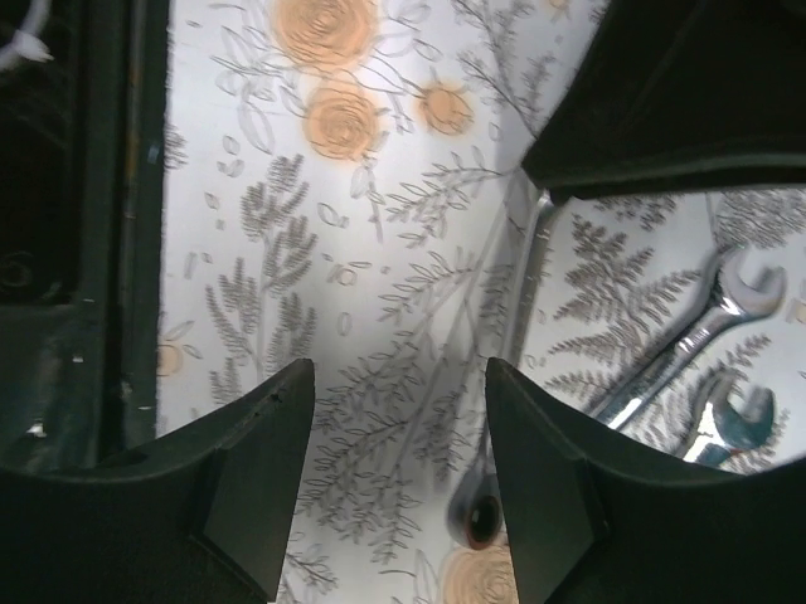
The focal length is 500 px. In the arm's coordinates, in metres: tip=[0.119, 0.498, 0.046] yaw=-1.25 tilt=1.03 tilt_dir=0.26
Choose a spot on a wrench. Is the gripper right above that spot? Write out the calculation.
Wrench: pixel (723, 433)
Going straight down, the gripper lands at: (392, 372)
Offset right in the image ≈ 0.124 m
Offset up in the image ≈ -0.021 m
Image right, in the arm's axes = (cos(yaw), sin(yaw)) = (cos(-1.25), sin(-1.25)) = (0.315, -0.949)
Image up, in the arm's axes = (-sin(yaw), cos(yaw)) = (0.949, 0.315)
Move = offset right × image right + offset up × image up = 0.124 × (0.315, -0.949) + (-0.021) × (0.949, 0.315) = (0.019, -0.124) m
Target = tip + move = (0.119, 0.498) + (0.019, -0.124) = (0.138, 0.374) m
Distance to move = √(0.019² + (-0.124)²) = 0.125 m
Lined up (within 0.02 m)? 0.125 ≥ 0.02, so no
